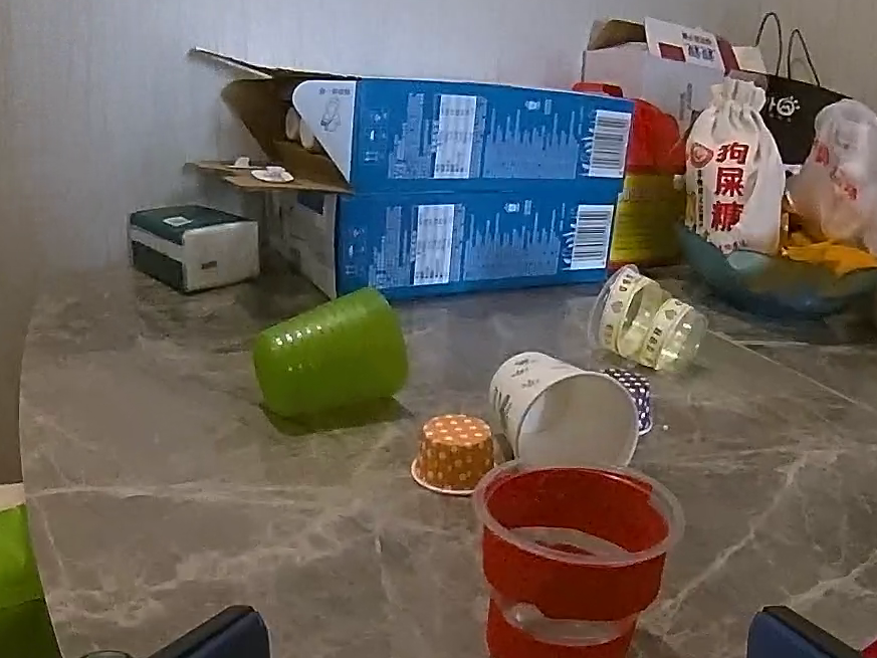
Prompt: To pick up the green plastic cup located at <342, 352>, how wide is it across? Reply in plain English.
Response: That'd be about 65 millimetres.

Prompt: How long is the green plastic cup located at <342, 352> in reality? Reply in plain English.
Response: I'd guess 95 millimetres.

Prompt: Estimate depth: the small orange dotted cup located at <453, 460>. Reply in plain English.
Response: Close to 399 millimetres.

